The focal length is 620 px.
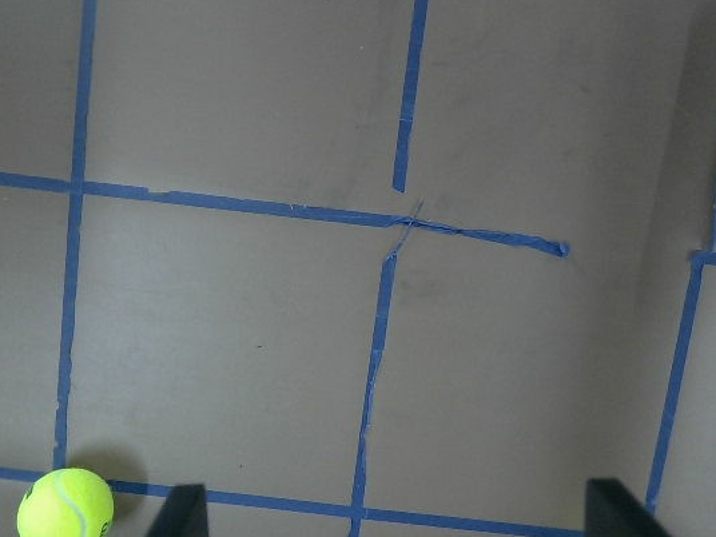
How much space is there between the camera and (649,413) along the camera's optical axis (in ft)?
1.630

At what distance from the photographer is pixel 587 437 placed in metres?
0.498

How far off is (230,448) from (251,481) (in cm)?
3.3

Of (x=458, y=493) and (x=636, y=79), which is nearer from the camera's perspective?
(x=636, y=79)

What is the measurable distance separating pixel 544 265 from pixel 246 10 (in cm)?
29.4

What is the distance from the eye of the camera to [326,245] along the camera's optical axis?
476mm

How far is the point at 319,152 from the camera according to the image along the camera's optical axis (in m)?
0.467

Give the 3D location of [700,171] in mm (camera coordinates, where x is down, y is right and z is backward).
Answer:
(-74, 260, -476)

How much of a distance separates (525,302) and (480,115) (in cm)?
14.7

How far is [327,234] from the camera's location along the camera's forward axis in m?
0.475

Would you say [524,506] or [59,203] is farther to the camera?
[524,506]

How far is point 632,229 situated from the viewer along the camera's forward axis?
0.479 m

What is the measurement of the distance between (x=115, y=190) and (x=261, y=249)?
119 millimetres

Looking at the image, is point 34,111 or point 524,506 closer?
point 34,111

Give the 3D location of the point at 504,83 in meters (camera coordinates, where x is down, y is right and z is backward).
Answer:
(-0.137, 0.108, -0.464)

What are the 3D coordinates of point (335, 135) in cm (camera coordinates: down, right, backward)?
(-10.0, -1.7, -46.6)

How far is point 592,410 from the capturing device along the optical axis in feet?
1.626

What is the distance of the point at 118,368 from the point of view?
0.485 meters

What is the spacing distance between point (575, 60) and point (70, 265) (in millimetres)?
412

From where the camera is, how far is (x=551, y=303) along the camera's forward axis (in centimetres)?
48.4

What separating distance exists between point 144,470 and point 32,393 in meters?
0.108
